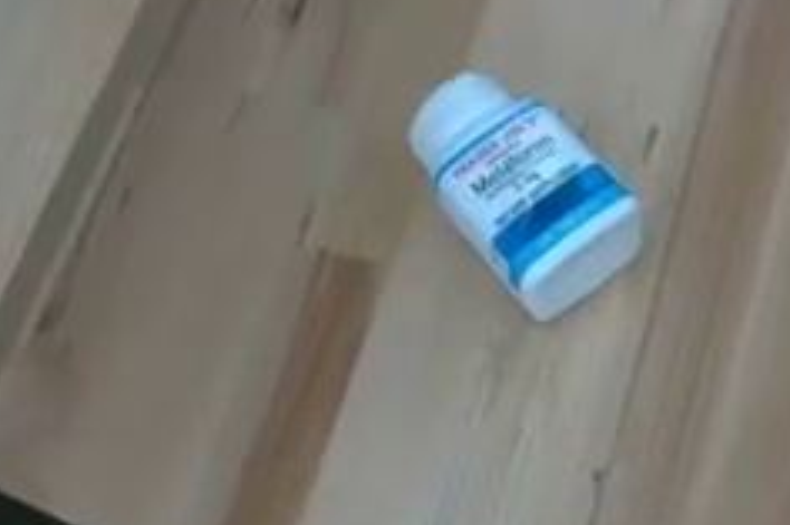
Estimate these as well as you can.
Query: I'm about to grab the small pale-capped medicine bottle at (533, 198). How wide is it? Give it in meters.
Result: 0.051 meters
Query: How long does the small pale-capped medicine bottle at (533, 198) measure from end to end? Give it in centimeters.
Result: 9.0 centimeters
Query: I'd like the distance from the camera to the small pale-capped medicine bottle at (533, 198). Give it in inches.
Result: 14.3 inches
